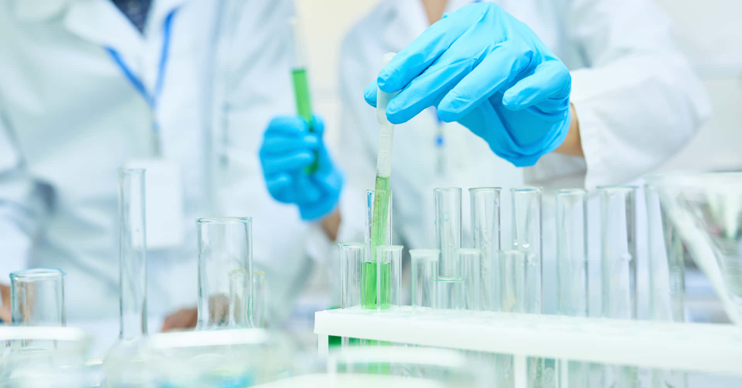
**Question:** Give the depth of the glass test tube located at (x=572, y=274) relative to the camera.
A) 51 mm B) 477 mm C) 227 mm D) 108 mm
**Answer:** B

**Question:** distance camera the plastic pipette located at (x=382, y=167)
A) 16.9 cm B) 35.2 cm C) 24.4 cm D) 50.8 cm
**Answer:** D

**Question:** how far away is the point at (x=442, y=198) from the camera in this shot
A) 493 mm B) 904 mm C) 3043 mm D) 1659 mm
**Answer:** A

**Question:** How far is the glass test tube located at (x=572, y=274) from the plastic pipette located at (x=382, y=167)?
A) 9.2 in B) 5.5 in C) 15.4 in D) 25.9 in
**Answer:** B

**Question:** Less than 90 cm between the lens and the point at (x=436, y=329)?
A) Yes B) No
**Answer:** A

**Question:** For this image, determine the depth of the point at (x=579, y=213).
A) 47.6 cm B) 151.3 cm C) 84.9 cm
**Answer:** A

